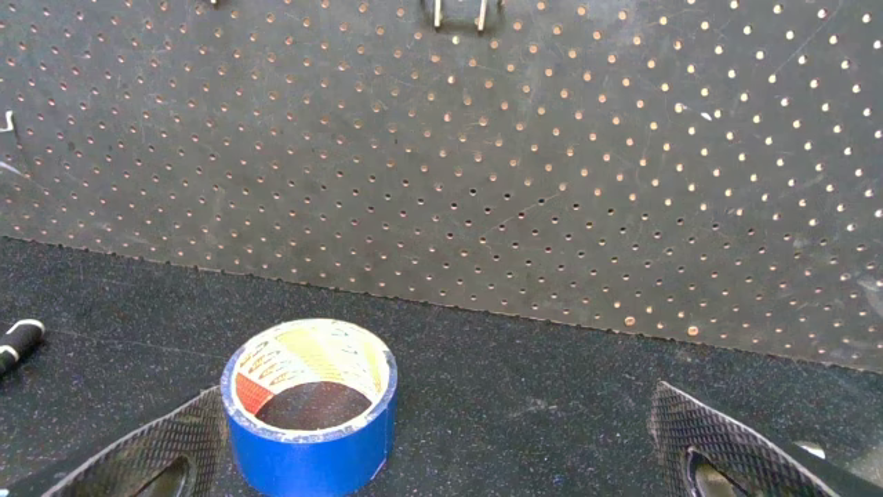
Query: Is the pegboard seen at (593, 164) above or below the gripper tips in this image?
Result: In the image, the pegboard seen at (593, 164) is above the gripper tips.
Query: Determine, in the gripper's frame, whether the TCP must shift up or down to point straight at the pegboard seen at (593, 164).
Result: To aim directly at the pegboard seen at (593, 164), the end effector must shift, in its own frame, down.
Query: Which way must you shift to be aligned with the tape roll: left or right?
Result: Relative to the gripper, the tape roll is on the left.
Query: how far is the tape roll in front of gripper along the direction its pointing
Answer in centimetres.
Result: The axial distance from the jaws to the tape roll is 6.8 cm.
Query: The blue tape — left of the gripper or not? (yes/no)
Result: Yes
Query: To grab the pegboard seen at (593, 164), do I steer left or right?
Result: Compared with the jaws, the pegboard is off to the right.
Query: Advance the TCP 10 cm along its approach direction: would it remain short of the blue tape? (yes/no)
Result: No
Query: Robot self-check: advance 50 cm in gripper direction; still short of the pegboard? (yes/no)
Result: No
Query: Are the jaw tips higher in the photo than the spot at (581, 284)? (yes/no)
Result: No.
